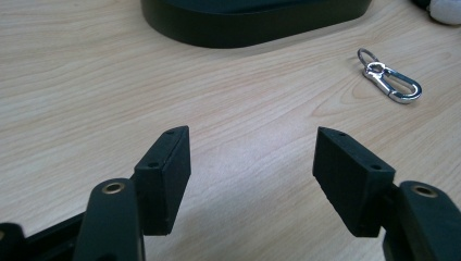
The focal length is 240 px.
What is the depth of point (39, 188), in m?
0.12
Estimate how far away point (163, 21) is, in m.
0.21
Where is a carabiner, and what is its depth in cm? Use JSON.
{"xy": [376, 71], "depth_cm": 20.3}
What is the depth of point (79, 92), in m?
0.16
